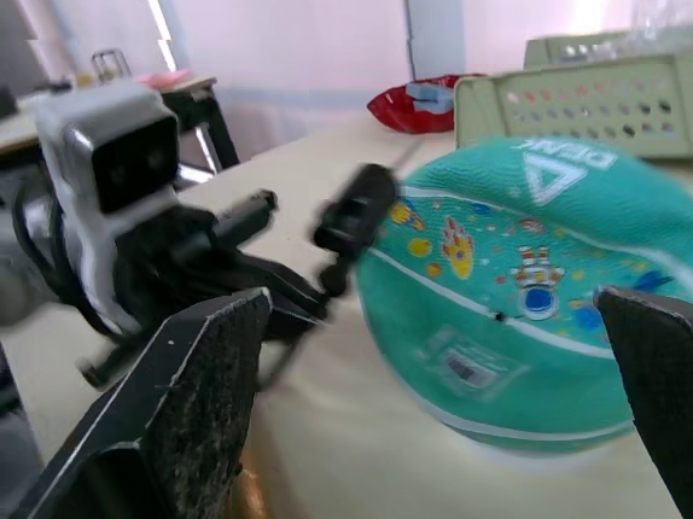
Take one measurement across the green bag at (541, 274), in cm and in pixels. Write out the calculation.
Physical size ≈ 14.5 cm
Edge pixels: (435, 415), (630, 157)
Size in the image = √((630 − 435)² + (415 − 157)²) = 323 px
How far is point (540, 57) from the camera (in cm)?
68.6
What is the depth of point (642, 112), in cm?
45.9
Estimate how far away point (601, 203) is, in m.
0.202
